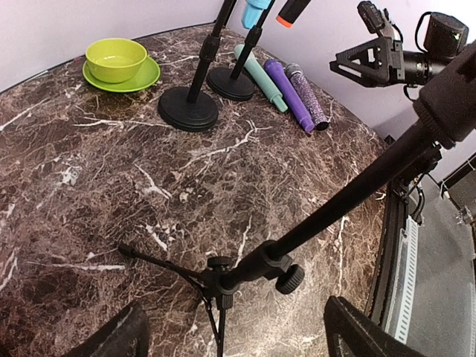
In the end effector's frame, what is the left/right and up/down move toward the tripod at (445, 105)? [inches] No need to be exact.
right 2, then up 3
